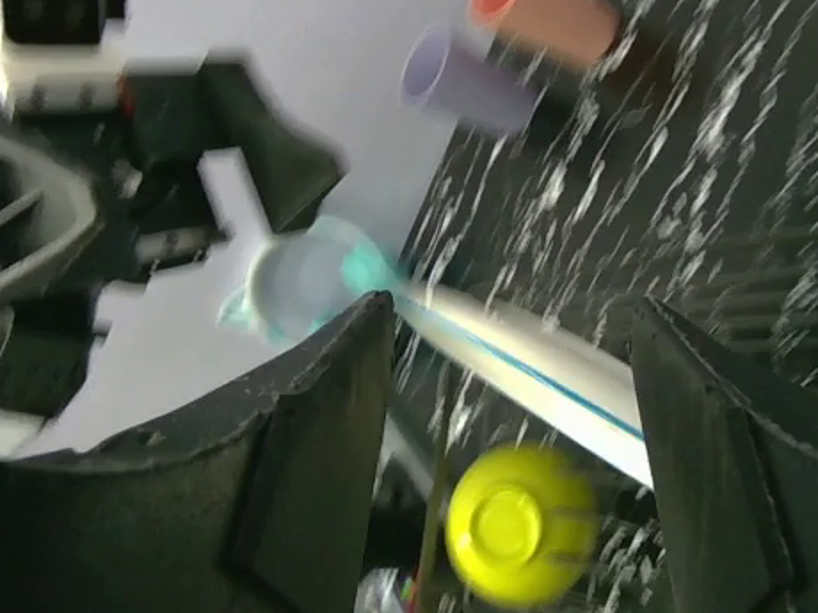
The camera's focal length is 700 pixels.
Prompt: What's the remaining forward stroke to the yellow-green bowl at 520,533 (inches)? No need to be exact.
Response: 2

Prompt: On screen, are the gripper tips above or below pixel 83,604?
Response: above

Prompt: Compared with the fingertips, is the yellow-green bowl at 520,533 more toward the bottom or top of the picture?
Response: bottom

